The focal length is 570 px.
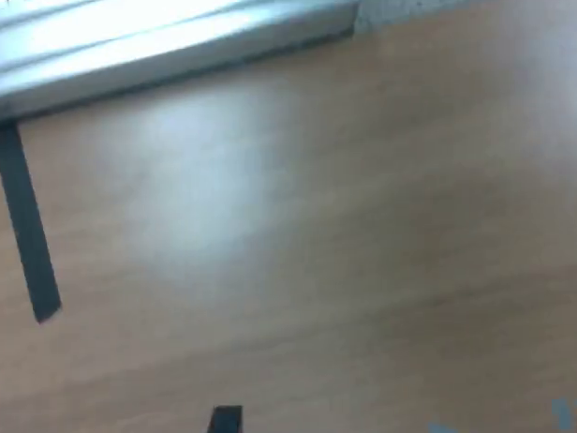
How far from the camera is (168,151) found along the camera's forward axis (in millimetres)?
461

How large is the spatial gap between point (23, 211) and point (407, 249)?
1.013 ft

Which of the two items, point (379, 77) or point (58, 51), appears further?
point (379, 77)

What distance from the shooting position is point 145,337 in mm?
459

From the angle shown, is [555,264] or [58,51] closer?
[58,51]

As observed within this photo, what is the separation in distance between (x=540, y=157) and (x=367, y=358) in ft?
0.675

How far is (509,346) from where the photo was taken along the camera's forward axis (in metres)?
0.447

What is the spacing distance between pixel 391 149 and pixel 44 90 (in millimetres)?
261

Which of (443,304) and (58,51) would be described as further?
(443,304)

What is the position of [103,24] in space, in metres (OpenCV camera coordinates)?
(-0.127, -0.132, 0.399)

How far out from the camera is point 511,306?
1.468 feet

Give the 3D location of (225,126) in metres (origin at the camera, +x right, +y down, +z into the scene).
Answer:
(-0.051, -0.072, 0.459)

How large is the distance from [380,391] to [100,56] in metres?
0.324

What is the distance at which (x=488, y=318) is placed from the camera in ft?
1.470

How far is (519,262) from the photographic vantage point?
1.469 ft

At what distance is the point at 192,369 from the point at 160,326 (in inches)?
1.68

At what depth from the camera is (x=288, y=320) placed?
45.5 cm

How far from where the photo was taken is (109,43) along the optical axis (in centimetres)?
40.1

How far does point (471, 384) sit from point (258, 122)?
0.265m

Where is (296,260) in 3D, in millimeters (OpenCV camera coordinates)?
(6, 35, 455)

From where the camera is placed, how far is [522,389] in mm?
446
